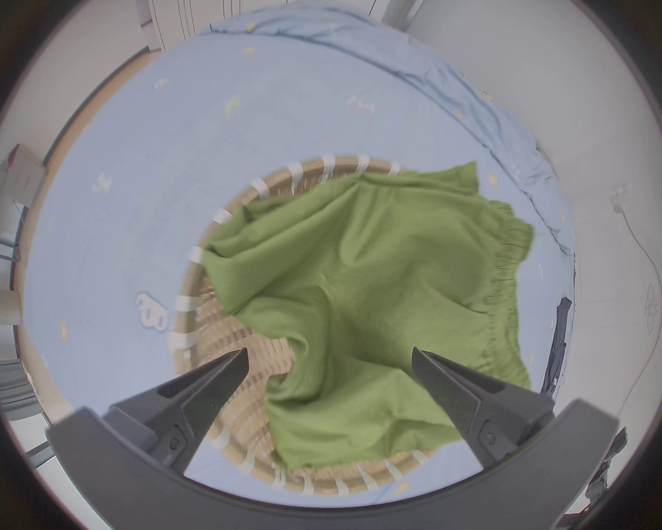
Find the real distance, not the image one, between the point at (x=321, y=194) and the point at (x=440, y=330). (in cm) Tell me briefly.
Around 12.3 cm.
The point at (x=223, y=294) is how far from the camera? (in cm) Answer in a sentence.
I'd say 9.0 cm.
Compute the depth of the point at (x=321, y=194) in camera coordinates. (in cm) Tell me briefly.
Maybe 10.7 cm.
Give me the depth of the point at (x=332, y=133). (in cm) Tell me briefly.
Estimated at 20.9 cm.
At what distance from the camera does the point at (x=440, y=330) appear? (in cm) Tell me briefly.
Somewhere near 11.0 cm.
Am I right that the point at (x=191, y=296) is closer to the camera than the point at (x=257, y=123), or not?
Yes.
Estimate the true distance between the point at (x=402, y=116) and the point at (x=257, y=123). (in cm) Tell me briefly.
Just about 24.4 cm.
